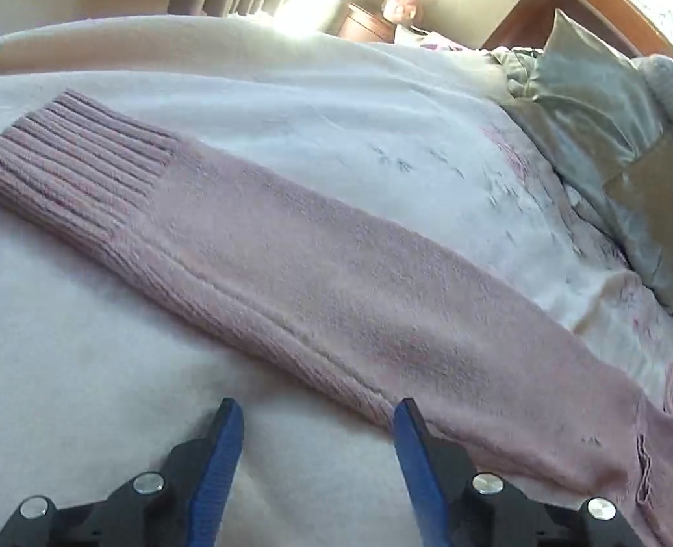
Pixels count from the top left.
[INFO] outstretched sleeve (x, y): 251,250
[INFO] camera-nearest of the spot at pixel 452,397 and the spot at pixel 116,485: the spot at pixel 116,485
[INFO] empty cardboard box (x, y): not in this picture
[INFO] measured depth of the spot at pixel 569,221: 23.4 inches
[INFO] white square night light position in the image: no white square night light visible
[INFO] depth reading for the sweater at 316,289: 7.0 inches
